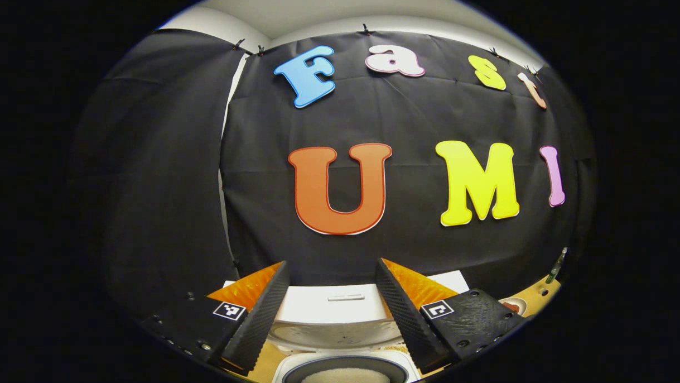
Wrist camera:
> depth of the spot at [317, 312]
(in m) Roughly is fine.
0.10 m.
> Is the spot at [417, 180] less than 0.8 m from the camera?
Yes.
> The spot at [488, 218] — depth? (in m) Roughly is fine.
0.40 m.
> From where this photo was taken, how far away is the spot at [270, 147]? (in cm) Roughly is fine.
51 cm.
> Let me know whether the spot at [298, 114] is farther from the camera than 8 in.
Yes.
